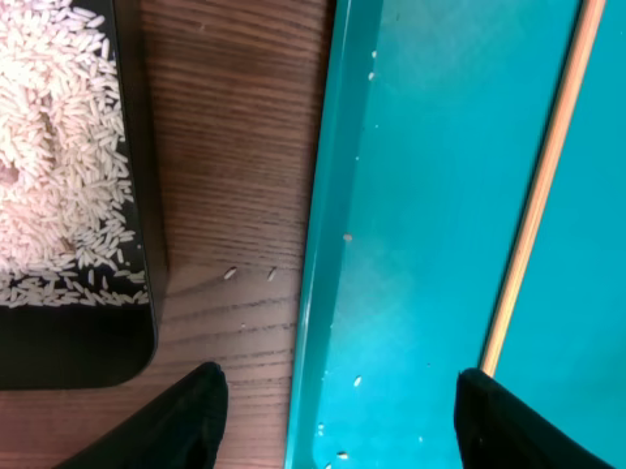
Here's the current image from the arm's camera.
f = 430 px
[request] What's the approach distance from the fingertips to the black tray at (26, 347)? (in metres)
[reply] About 0.060 metres
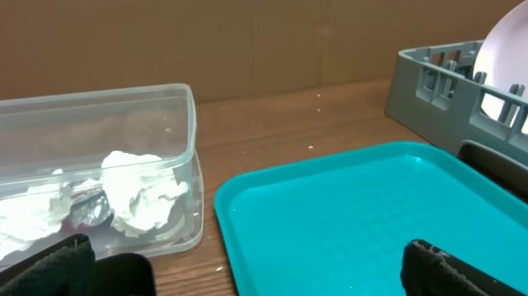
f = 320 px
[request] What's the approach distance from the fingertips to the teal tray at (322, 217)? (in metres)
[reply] About 0.197 metres
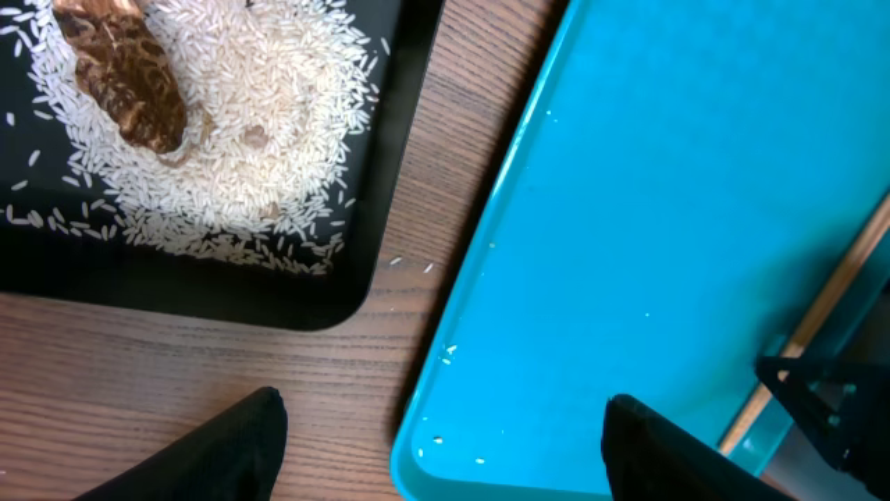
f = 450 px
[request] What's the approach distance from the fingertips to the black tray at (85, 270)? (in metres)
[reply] About 0.093 metres
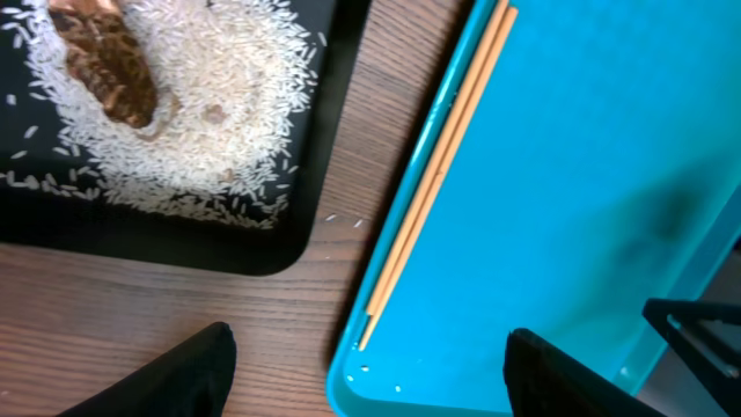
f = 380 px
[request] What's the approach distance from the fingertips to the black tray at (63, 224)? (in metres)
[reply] About 0.092 metres
